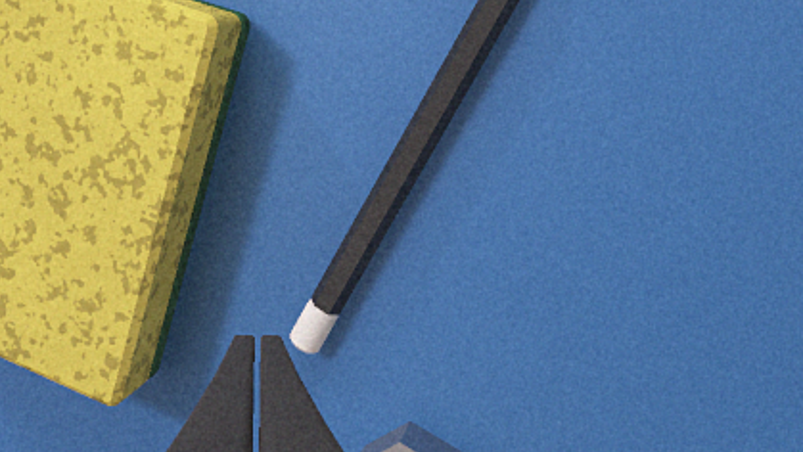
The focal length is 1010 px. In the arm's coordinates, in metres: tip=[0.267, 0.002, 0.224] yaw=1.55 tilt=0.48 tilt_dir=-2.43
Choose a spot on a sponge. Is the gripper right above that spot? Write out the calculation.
Sponge: at (73, 169)
Spot straight below the gripper: (442, 169)
Gap right in the picture: about -0.090 m
Gap up in the picture: about -0.003 m
Picture right, in the arm's axes = (cos(yaw), sin(yaw)) = (cos(1.55), sin(1.55)) = (0.021, 1.000)
Picture up, in the arm's axes = (-sin(yaw), cos(yaw)) = (-1.000, 0.021)
Move = gap right * picture right + gap up * picture up = -0.090 * (0.021, 1.000) + (-0.003) * (-1.000, 0.021) = (0.001, -0.090) m
Goal = tip + move = (0.267, 0.002) + (0.001, -0.090) = (0.268, -0.088) m
Distance to move = sqrt(0.001^2 + (-0.090)^2) = 0.090 m
Lined up (within 0.02 m)? 0.090 >= 0.02, so no
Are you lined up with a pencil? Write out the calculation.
Pencil: at (418, 142)
Spot straight below the gripper: (442, 169)
Gap right in the picture: about -0.004 m
Gap up in the picture: about 0.007 m
Picture right, in the arm's axes = (cos(yaw), sin(yaw)) = (cos(1.55), sin(1.55)) = (0.021, 1.000)
Picture up, in the arm's axes = (-sin(yaw), cos(yaw)) = (-1.000, 0.021)
Move = gap right * picture right + gap up * picture up = -0.004 * (0.021, 1.000) + 0.007 * (-1.000, 0.021) = (-0.007, -0.004) m
Goal = tip + move = (0.267, 0.002) + (-0.007, -0.004) = (0.260, -0.002) m
Distance to move = sqrt((-0.007)^2 + (-0.004)^2) = 0.008 m
Lined up (within 0.02 m)? 0.008 < 0.02, so yes
